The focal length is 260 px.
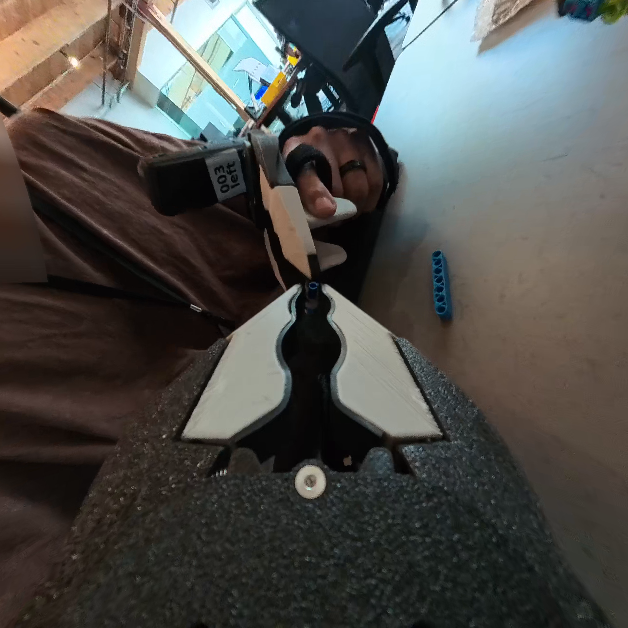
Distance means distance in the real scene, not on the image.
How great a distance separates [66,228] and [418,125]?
0.416 meters

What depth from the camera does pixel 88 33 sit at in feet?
14.397

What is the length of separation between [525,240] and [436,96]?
0.278m

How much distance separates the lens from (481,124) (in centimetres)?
23.9

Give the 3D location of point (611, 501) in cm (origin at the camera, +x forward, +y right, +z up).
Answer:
(9.2, 10.4, -6.5)

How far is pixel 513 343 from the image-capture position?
0.449 feet

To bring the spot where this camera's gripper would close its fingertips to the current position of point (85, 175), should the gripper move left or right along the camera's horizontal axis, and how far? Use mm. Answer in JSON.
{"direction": "left", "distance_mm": 266}

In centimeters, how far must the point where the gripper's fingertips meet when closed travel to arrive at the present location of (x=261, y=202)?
10.4

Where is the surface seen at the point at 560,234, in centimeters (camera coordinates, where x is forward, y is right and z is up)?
(14.7, 13.7, 4.4)

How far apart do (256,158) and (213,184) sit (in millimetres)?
62

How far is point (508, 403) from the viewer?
0.126 metres

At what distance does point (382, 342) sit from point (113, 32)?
7.623 metres

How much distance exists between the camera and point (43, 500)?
0.727ft

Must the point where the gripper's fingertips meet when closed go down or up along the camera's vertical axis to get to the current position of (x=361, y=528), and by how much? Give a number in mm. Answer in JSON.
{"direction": "down", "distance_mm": 52}

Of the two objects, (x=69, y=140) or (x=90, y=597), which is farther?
(x=69, y=140)

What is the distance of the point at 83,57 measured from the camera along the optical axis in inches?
180.43

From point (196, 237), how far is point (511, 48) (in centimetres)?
40.8

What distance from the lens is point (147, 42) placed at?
4858mm

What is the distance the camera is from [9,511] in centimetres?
20.6

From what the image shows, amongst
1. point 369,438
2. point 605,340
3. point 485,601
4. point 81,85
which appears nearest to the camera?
point 485,601

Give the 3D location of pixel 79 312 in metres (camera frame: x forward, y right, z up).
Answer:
(0.270, -0.241, 0.002)

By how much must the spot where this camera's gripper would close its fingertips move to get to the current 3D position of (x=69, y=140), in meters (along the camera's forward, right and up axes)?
(0.155, -0.285, 0.188)

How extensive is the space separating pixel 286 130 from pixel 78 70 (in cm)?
726.3

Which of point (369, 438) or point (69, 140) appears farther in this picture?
point (69, 140)

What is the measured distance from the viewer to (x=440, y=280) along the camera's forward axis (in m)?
0.184

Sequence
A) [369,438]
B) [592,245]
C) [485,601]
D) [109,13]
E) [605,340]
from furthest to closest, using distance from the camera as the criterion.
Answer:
[109,13]
[592,245]
[605,340]
[369,438]
[485,601]

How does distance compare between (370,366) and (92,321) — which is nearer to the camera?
(370,366)
